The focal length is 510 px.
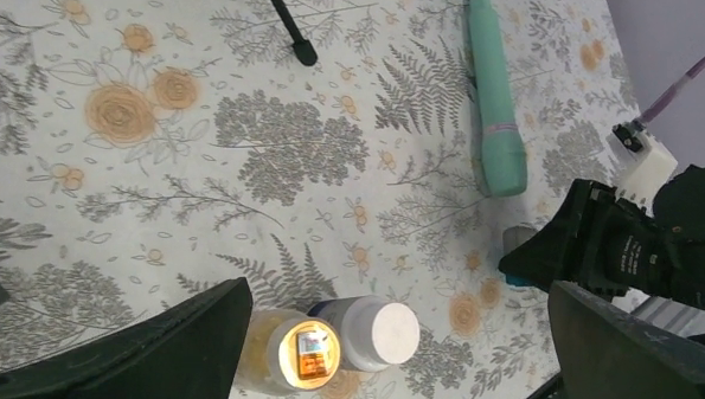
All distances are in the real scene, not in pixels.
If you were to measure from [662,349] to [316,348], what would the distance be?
0.213 metres

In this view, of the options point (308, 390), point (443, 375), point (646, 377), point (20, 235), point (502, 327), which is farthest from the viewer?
point (502, 327)

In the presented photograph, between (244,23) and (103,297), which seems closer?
(103,297)

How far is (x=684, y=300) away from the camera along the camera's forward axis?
35.1 centimetres

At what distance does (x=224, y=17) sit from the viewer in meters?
0.400

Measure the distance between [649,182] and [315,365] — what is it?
1.047 feet

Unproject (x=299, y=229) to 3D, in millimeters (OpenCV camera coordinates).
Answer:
(-39, 23, 396)

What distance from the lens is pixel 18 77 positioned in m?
0.319

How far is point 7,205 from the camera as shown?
0.988 feet

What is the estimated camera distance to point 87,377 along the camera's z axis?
0.260 feet

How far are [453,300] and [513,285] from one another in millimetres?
90

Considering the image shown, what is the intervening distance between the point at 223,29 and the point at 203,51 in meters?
0.027

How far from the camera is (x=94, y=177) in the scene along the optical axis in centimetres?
32.8

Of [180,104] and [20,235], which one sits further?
[180,104]

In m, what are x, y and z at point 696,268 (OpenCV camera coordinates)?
(0.225, 0.045, 0.308)

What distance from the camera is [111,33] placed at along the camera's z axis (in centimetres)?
35.3

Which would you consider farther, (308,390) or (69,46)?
(69,46)

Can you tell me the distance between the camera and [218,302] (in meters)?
0.128

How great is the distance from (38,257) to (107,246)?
35mm

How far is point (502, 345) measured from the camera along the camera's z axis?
1.606 feet

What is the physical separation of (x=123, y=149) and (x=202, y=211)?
0.061 meters

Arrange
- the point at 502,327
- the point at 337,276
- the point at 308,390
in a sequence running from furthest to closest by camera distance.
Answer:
1. the point at 502,327
2. the point at 337,276
3. the point at 308,390

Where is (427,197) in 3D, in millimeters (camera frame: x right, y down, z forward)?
(71, -2, 475)
